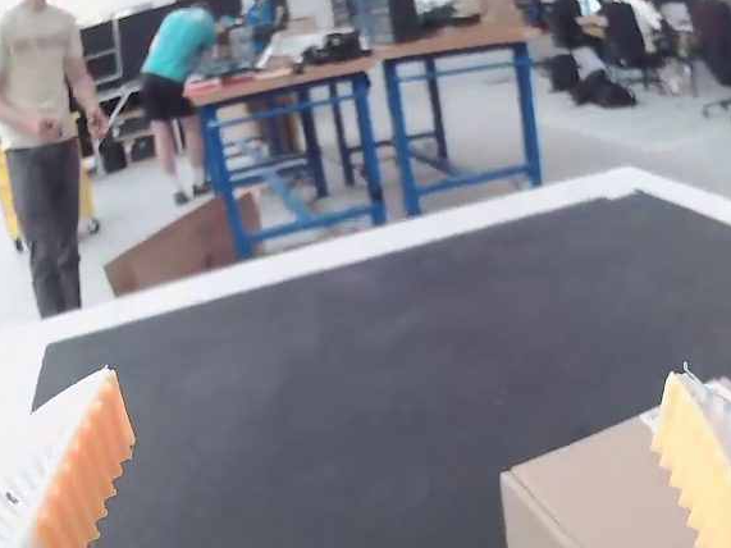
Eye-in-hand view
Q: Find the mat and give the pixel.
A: 378,364
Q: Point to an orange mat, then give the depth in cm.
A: not visible
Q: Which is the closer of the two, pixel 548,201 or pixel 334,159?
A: pixel 548,201
